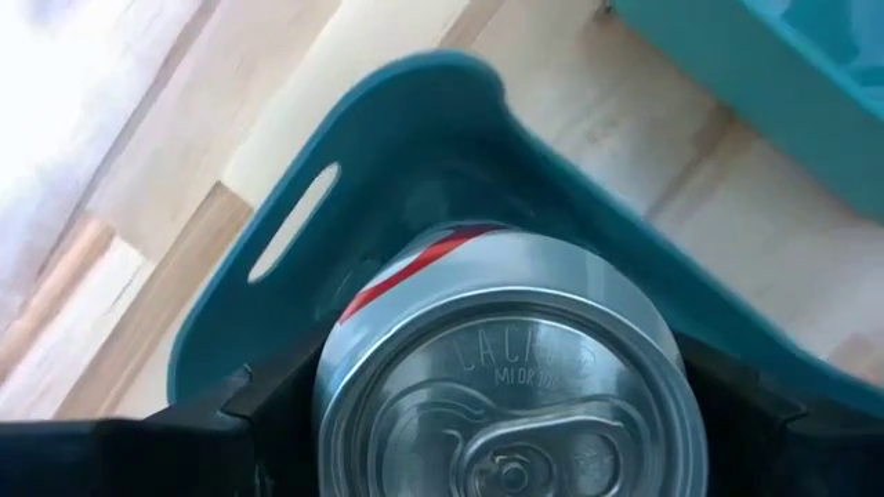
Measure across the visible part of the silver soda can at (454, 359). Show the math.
Physical span ≈ 5.8 cm
Opposite edges: (321, 359), (680, 359)
Span in pixels = 680 - 321 = 359 px
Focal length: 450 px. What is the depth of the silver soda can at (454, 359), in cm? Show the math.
Distance = focal length * physical span / span in pixels = 450 * 5.8 / 359 = 7.3 cm
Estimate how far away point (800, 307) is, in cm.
19.4
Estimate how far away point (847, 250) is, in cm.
19.0
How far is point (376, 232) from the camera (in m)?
0.190
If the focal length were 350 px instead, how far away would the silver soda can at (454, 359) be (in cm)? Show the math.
Distance = focal length * physical span / span in pixels = 350 * 5.8 / 359 = 5.7 cm
